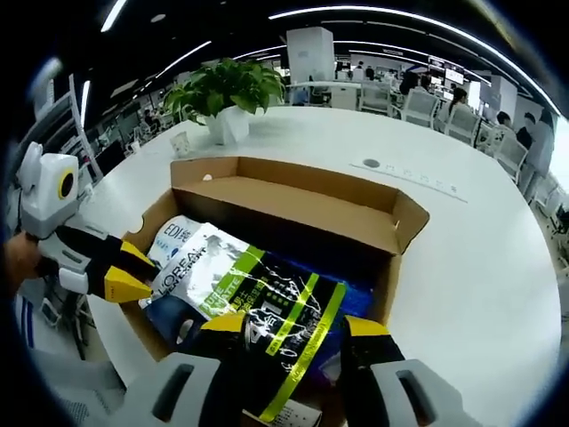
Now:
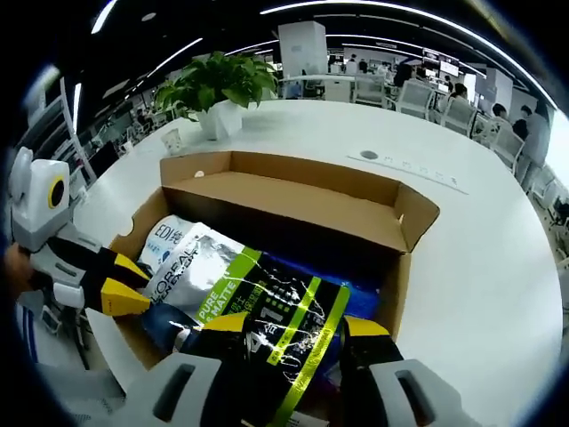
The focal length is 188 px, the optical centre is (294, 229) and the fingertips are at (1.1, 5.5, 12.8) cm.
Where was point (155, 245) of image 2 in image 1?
[163, 242]
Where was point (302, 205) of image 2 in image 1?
[304, 209]
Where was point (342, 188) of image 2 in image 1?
[343, 194]
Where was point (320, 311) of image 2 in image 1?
[316, 306]
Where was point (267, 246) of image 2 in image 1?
[270, 246]
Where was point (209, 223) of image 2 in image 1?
[216, 224]
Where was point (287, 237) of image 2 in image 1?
[289, 238]
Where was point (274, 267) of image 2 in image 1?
[275, 264]
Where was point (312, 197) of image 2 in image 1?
[314, 202]
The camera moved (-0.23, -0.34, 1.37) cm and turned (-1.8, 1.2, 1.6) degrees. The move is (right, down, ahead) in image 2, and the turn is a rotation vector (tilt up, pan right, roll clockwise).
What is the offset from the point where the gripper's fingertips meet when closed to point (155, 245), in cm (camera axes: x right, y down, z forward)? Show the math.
Match in image 1: (163, 242)
Lens distortion: too large to triangulate
Depth ≈ 17.4 cm
Right of the camera ≈ -16.1 cm
Down from the camera ≈ 1.8 cm
From the fingertips = (right, down, depth) - fingertips = (-16.1, 1.8, 17.4) - (1.1, 5.5, 12.8) = (-17.2, -3.7, 4.6) cm
Between the fingers? no
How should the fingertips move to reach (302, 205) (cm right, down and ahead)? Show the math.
Match in image 1: (304, 209)
Lens distortion: small
With the camera's turn undone = (304, 209) rotated by (1.8, -1.2, -1.6) degrees = (299, 203)
Disparity in x = 299 - 302 = -3 px, too small to triangulate
Depth ≈ 18.4 cm
Right of the camera = (x - centre x) * depth / focal length = (302 - 294) * 18.4 / 188 = 0.8 cm
Down from the camera = (y - centre y) * depth / focal length = (205 - 229) * 18.4 / 188 = -2.3 cm
From the fingertips = (right, down, depth) - fingertips = (0.8, -2.3, 18.4) - (1.1, 5.5, 12.8) = (-0.3, -7.8, 5.6) cm
Between the fingers? no
